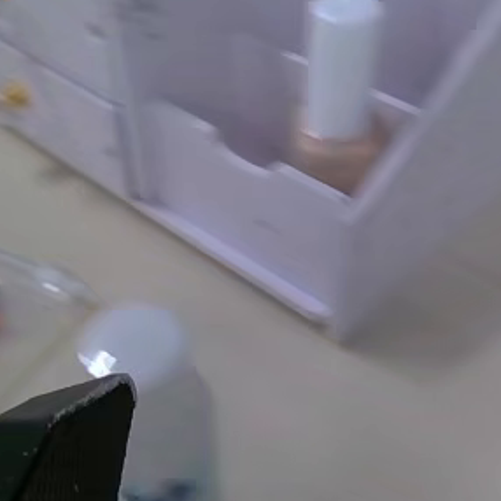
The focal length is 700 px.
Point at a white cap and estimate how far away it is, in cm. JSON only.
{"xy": [345, 18], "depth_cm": 21.8}
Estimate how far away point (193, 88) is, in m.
0.292
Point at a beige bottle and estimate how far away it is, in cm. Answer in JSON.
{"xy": [340, 137], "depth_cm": 24.9}
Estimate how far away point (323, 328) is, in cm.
29.1
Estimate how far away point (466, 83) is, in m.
0.244
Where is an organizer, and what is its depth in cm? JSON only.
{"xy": [135, 44], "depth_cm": 26.3}
